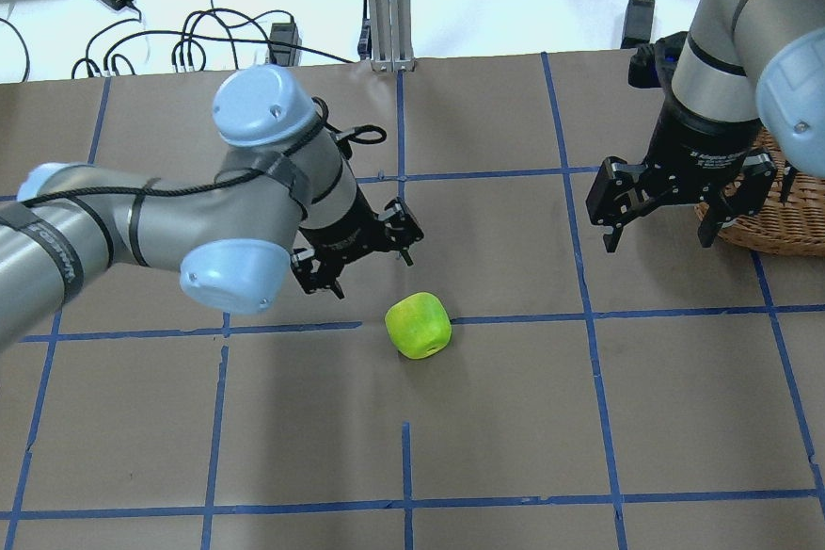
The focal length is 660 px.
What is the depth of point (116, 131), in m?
1.049
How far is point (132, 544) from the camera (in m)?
0.782
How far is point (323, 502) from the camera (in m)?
0.791
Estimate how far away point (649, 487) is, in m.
0.776
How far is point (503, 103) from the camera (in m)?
1.032
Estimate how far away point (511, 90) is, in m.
1.040
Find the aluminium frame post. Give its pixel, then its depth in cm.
(391, 44), 102.1 cm
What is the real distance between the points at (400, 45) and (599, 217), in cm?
57.5
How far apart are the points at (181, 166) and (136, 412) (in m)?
0.396
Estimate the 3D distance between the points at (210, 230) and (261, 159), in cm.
6.8
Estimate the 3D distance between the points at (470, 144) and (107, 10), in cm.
81.4
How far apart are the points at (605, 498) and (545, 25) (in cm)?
86.9
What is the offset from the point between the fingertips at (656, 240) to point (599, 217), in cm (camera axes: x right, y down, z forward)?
-7.1, -1.4, -4.9
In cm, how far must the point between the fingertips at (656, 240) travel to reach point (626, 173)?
11.1
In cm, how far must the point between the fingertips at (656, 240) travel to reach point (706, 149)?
15.4
